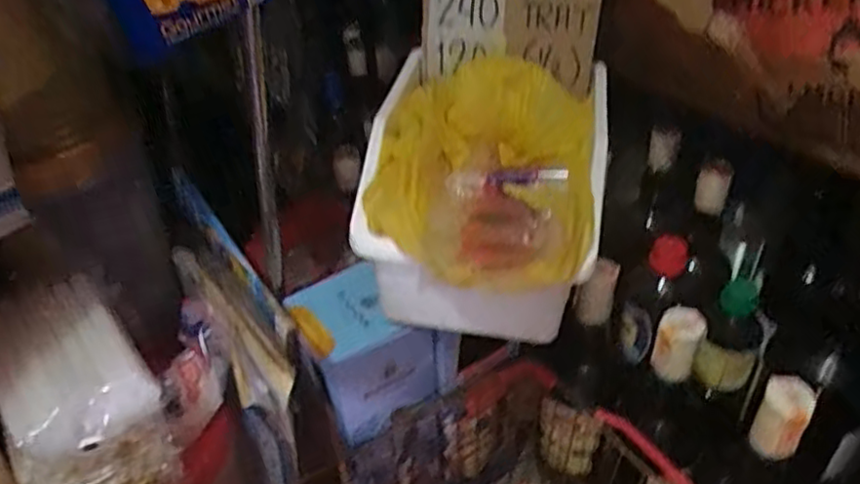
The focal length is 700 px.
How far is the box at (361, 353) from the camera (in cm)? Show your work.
Edges: (345, 268), (409, 405)
Real size: about 14.0 cm
Apparent size = sqrt((409 - 345)^2 + (405 - 268)^2) = 151 px
Distance = focal length * real size / apparent size = 700 * 14.0 / 151 = 64.9 cm
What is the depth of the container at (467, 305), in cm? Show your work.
Edges: (419, 49), (419, 327)
Real size: about 22.8 cm
Apparent size = 327 - 49 = 278 px
Distance = focal length * real size / apparent size = 700 * 22.8 / 278 = 57.4 cm
